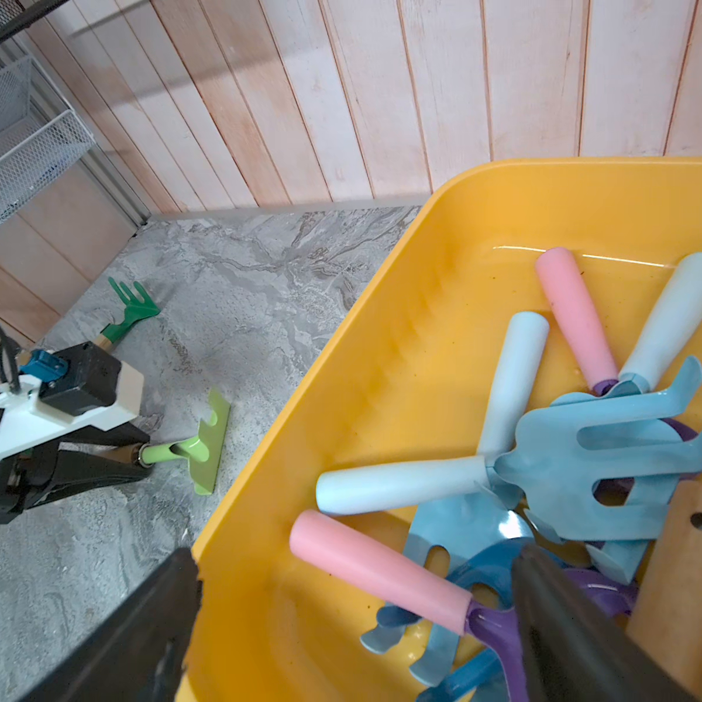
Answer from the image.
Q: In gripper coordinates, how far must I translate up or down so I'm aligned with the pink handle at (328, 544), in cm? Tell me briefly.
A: It's 9.8cm down in the gripper's frame.
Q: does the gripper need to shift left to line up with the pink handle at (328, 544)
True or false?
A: true
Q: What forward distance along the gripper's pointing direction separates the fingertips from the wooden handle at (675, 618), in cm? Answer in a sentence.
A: Projected onto the approach axis, the distance from the fingertips to the wooden handle at (675, 618) comes to 2.5cm.
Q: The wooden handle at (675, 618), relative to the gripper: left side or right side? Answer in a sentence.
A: Horizontally, the wooden handle at (675, 618) is offset from the gripper to the right.
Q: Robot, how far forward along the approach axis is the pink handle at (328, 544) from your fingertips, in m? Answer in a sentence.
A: Measured along the approach axis, the fingertips are short of the pink handle at (328, 544) by 0.084m.
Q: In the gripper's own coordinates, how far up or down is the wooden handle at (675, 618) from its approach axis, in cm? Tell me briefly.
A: Move the gripper 5.9cm down.
